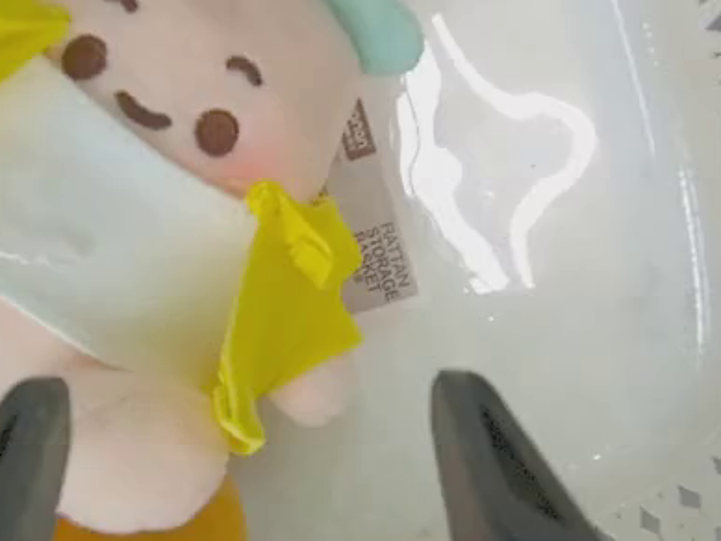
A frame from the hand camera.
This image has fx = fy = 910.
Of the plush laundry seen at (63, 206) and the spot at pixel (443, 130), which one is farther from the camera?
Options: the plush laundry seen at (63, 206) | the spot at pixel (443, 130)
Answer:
the spot at pixel (443, 130)
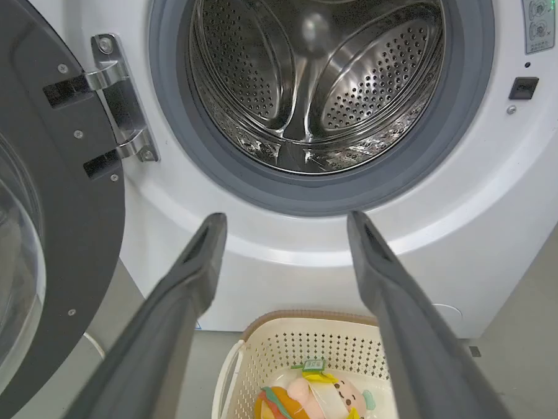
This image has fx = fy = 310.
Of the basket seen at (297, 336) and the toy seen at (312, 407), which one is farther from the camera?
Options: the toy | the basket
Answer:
the basket
